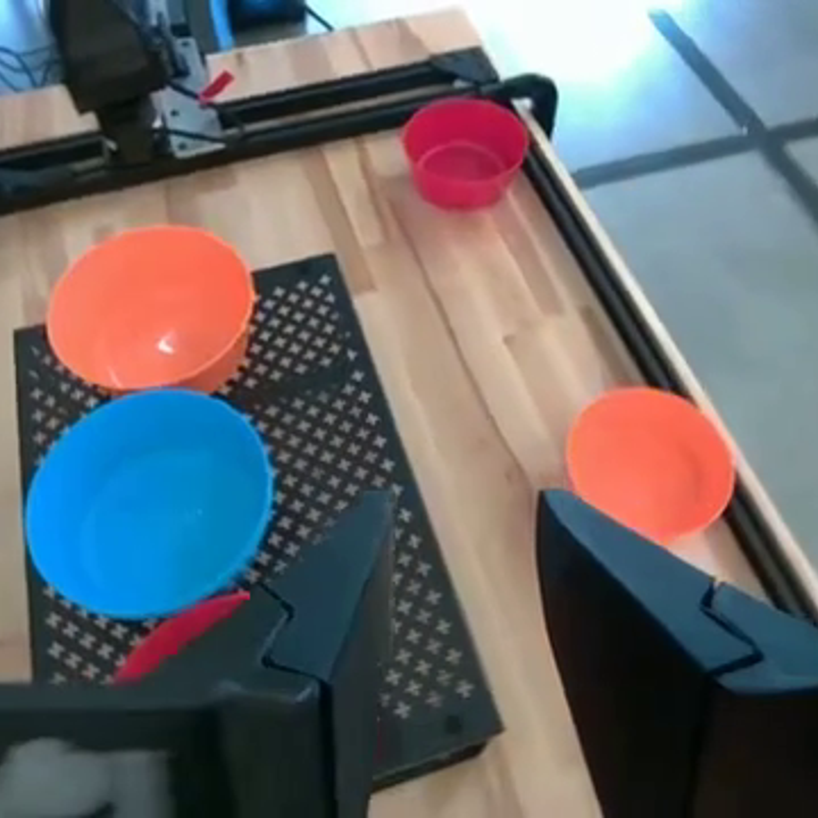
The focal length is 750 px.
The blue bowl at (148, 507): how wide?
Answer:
Approximately 0.118 m.
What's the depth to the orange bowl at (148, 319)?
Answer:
Looks like 0.480 m.
